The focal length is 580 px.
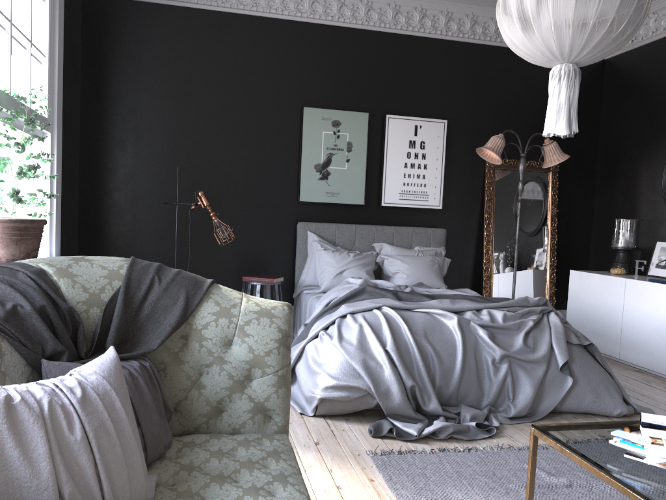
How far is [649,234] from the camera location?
649 centimetres

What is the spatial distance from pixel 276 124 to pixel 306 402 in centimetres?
350

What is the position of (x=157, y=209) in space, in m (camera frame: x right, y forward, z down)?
(-1.90, 6.24, -0.56)

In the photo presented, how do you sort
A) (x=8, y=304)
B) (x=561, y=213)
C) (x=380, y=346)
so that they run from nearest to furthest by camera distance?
(x=8, y=304) < (x=380, y=346) < (x=561, y=213)

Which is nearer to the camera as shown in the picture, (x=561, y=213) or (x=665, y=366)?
(x=665, y=366)

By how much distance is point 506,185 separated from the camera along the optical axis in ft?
23.2

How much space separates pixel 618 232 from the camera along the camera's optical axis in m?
6.56

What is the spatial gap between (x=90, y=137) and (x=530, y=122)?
16.8ft

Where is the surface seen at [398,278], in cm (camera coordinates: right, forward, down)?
(70, 614, 18)

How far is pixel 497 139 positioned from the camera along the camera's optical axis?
6.25 metres

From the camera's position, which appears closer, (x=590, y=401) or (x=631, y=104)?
(x=590, y=401)

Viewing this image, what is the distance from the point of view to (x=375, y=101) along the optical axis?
21.9 feet

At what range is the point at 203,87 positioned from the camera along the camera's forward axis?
6250mm

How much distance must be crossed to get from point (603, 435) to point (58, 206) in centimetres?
423

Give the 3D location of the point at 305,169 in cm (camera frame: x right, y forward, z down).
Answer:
(-31, 651, -104)

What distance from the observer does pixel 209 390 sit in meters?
2.41

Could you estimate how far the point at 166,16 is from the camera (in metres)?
6.11

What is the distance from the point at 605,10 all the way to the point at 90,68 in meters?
5.05

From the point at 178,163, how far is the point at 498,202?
12.5ft

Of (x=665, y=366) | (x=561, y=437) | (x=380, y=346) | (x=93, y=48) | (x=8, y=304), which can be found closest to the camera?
(x=8, y=304)

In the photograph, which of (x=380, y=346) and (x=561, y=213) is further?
(x=561, y=213)

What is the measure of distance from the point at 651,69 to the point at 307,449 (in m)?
5.92

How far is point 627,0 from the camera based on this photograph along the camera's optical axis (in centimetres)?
282
